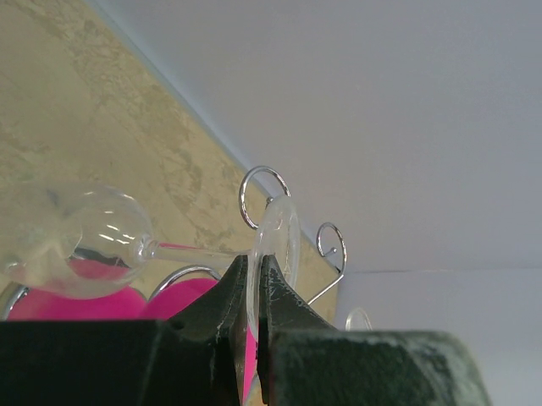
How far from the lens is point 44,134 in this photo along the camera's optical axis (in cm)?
41.3

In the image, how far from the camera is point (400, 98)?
1.801 ft

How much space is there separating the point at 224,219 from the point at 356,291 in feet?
2.047

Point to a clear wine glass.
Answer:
[275, 238]

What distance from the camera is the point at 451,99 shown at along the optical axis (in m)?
0.528

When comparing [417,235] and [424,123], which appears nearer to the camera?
[424,123]

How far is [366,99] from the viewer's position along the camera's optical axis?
0.566 metres

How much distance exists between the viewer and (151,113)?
1.829ft

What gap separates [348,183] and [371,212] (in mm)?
126

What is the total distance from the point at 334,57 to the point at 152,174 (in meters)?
0.348

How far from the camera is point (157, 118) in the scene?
1.865 ft

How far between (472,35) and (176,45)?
1.484ft

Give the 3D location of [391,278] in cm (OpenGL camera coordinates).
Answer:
(37.9, -23.7, -106.8)

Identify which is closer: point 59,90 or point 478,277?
point 59,90

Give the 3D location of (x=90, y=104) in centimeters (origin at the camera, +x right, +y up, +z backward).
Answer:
(-26.6, 14.6, -46.8)

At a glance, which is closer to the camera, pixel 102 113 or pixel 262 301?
pixel 262 301

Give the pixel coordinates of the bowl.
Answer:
(76,241)

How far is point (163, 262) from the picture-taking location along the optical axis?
0.540m

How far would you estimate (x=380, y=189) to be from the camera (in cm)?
75.0
